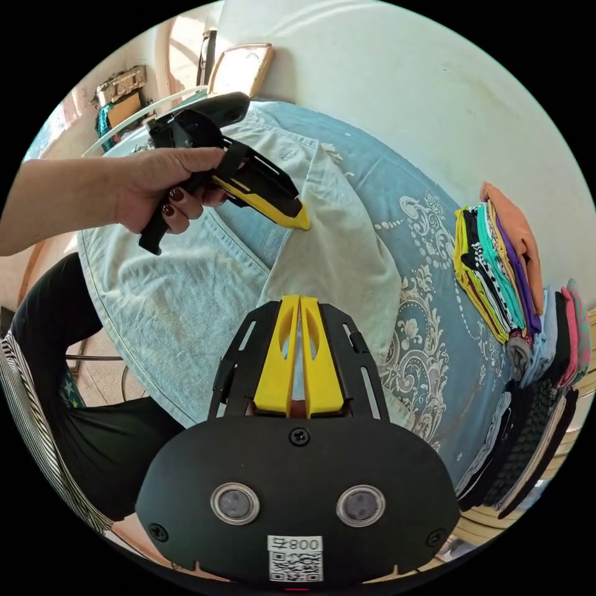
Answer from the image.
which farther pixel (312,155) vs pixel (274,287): Pixel (312,155).
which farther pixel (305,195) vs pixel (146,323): Pixel (305,195).
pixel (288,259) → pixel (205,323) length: 195 millimetres.
